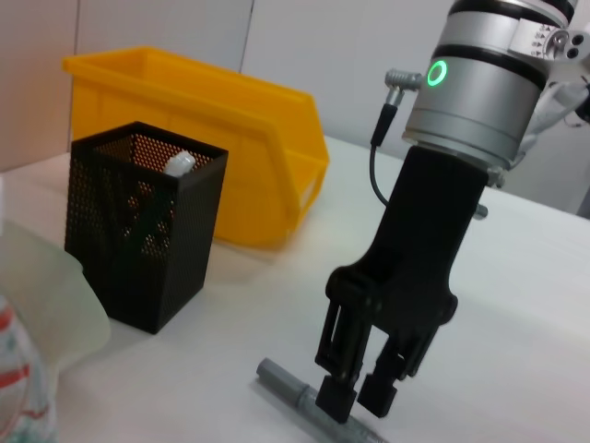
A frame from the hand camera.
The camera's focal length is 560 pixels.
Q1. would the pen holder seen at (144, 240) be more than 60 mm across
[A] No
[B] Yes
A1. B

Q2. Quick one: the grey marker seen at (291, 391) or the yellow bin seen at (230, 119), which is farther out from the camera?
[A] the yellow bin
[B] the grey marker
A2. A

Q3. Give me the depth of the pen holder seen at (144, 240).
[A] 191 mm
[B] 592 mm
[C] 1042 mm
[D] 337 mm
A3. D

